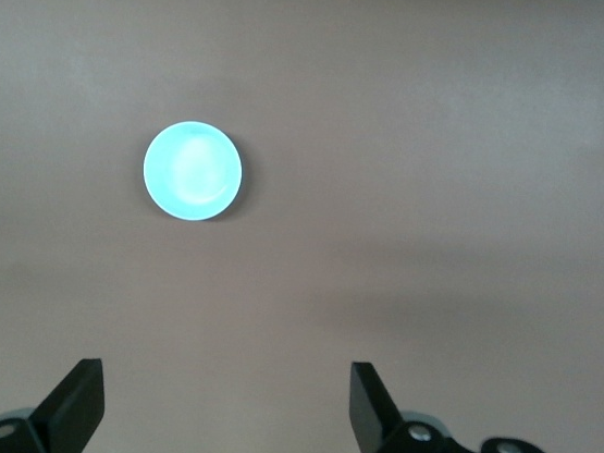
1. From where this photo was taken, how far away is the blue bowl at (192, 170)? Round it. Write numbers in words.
Fifty-six centimetres
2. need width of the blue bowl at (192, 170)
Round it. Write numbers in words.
Twelve centimetres
